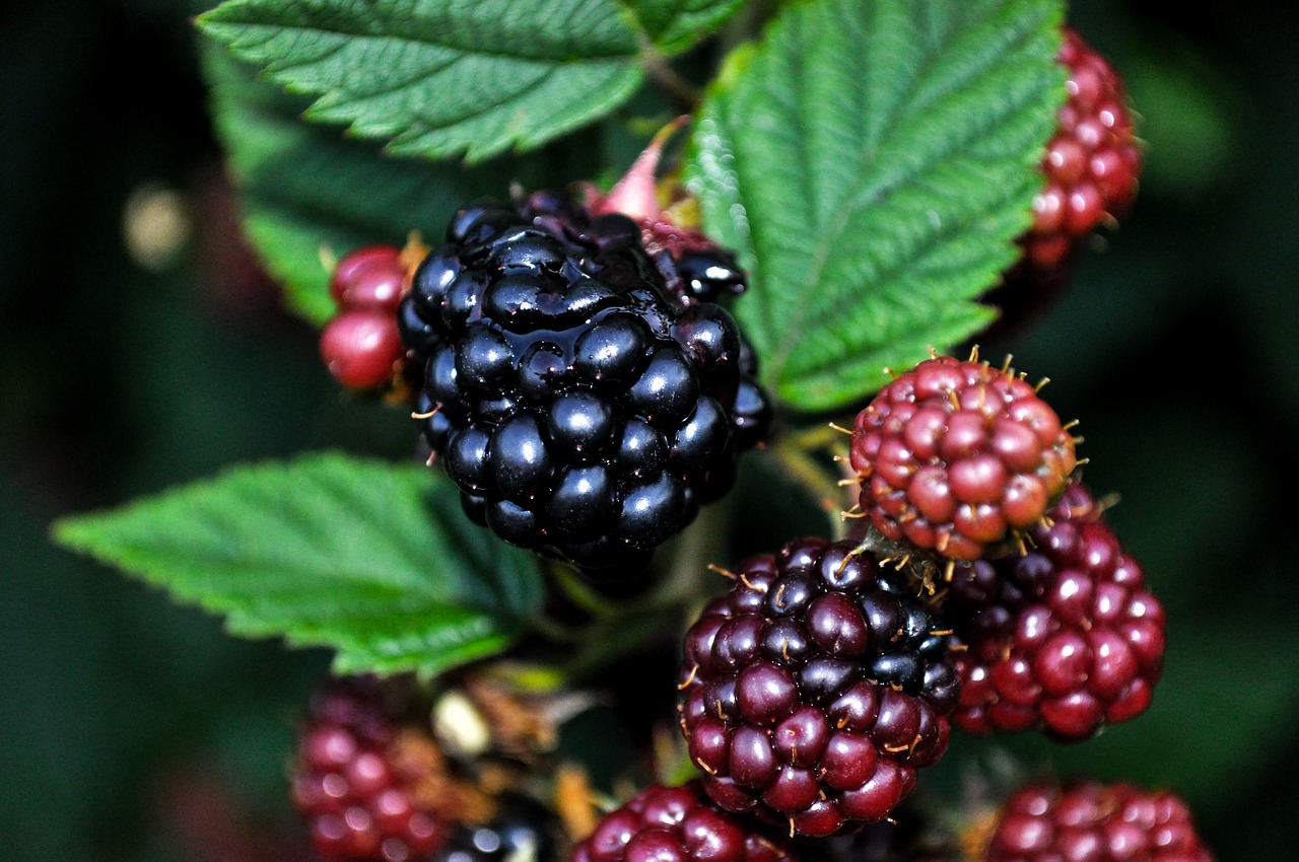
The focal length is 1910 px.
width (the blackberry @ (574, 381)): 2 cm
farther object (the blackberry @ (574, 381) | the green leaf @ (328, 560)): the green leaf
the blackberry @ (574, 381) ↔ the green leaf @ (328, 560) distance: 4 cm
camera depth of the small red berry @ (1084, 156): 12 cm
